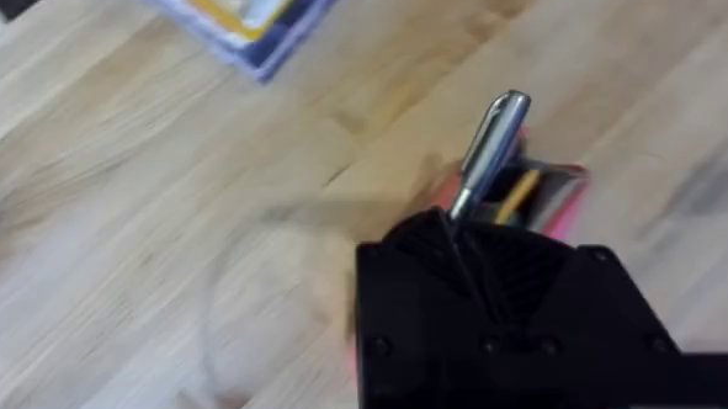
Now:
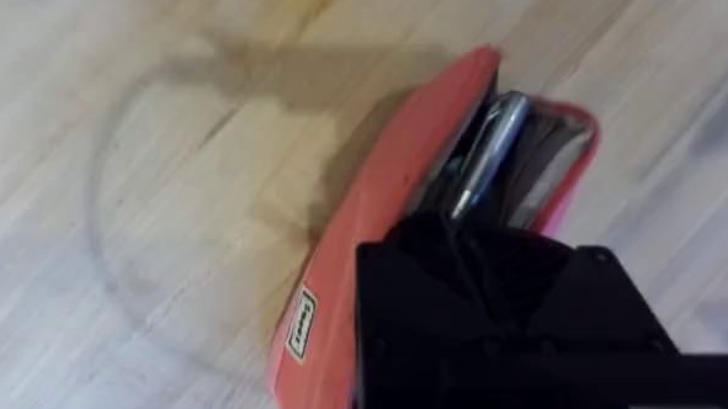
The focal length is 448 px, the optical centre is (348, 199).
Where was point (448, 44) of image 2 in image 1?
hidden
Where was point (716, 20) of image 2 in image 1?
[694, 126]
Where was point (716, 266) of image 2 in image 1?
[718, 313]
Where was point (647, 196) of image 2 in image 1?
[650, 248]
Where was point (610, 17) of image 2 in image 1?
[611, 119]
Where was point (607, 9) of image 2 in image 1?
[609, 114]
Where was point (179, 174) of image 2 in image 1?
[308, 198]
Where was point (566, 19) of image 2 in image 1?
[578, 118]
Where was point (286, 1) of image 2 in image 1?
[387, 98]
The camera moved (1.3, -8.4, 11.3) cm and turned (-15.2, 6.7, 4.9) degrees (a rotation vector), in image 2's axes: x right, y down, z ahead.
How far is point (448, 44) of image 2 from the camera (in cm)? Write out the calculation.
Same point in image 1: hidden, so can't triangulate
Estimated depth ≈ 27.8 cm
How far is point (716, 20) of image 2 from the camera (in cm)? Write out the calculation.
Same point in image 1: (694, 126)
Lens distortion: small
With the camera's turn undone = (694, 126) rotated by (15.2, -6.7, -4.9) degrees = (630, -22)
Shift in x = 630 - 716 = -86 px
Pixels from centre = 630 - 348 = 282 px
Depth = (focal length · move right - pixels from centre · move ahead) / shift = (448 · 1.3 - 282 · 11.3) / (-86) = (582.4 - 3186.6) / (-86) = -2604.2 / (-86) = 30.3 cm
